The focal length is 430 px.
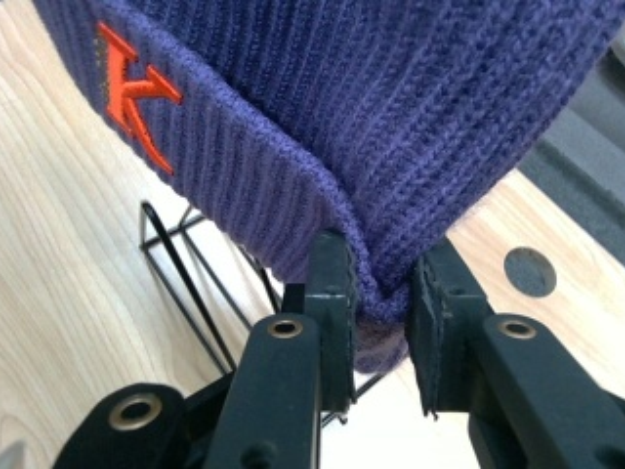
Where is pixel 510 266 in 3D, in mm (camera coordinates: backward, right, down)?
(-369, 178, 29)

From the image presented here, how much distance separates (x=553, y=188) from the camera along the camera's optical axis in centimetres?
118.2

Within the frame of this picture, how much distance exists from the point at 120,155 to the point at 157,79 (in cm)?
30.6

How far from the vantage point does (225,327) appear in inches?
12.50

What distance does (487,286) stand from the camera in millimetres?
353

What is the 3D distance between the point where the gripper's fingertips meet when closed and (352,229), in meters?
0.028

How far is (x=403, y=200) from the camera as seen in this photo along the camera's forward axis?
7.6cm

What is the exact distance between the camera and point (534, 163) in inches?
48.16

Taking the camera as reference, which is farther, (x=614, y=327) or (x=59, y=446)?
(x=614, y=327)

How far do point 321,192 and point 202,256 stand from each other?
0.891 ft

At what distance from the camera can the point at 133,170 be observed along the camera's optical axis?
0.379 m

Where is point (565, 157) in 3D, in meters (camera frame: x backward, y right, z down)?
(-1.242, 0.773, -0.236)

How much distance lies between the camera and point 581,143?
1.278m

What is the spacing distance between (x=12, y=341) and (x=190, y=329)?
11.6cm

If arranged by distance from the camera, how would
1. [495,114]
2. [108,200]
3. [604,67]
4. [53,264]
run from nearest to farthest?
[495,114] < [53,264] < [108,200] < [604,67]

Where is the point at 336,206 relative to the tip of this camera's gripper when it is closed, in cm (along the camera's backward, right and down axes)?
(2.5, -1.1, -1.2)

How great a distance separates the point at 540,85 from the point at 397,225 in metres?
0.034

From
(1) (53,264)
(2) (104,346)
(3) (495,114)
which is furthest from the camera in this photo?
(1) (53,264)

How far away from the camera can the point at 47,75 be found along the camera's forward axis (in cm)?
42.3

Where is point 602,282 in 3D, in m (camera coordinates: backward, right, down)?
(-0.367, 0.264, 0.044)

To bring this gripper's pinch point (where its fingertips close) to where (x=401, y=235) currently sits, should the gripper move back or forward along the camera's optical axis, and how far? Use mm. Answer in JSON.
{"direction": "back", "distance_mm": 33}

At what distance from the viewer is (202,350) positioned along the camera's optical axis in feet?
1.010

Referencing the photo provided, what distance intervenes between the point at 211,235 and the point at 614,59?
1814 mm

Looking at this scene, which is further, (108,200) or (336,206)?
(108,200)

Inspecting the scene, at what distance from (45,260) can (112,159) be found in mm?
103

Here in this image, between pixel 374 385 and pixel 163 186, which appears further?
pixel 163 186

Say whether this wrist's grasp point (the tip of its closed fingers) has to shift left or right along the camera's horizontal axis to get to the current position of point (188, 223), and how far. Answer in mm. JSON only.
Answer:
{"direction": "left", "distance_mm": 118}
